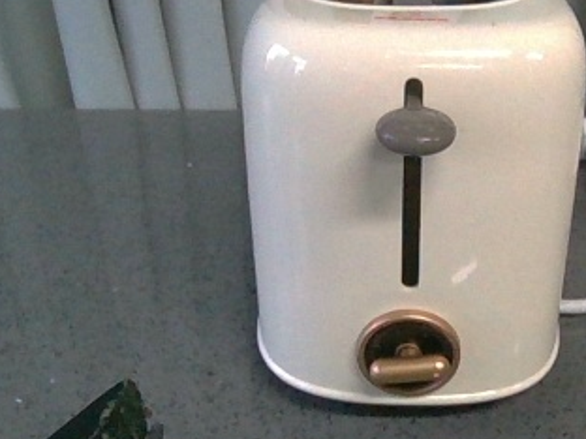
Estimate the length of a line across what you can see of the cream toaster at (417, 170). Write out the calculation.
Real size: about 12.0 cm
Edges: (248, 170), (575, 170)
Size in the image = 575 - 248 = 327 px
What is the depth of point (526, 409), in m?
0.323
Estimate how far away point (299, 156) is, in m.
0.260
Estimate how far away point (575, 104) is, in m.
0.265
